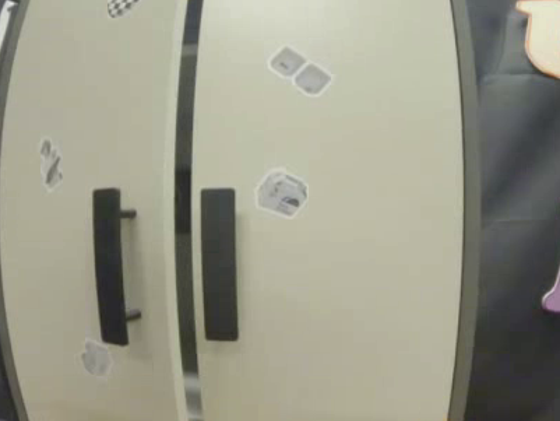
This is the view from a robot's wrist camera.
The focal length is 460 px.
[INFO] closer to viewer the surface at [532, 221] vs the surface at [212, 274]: The surface at [212, 274].
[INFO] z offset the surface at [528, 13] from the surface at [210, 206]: 527 mm.
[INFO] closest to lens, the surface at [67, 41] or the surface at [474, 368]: The surface at [67, 41].
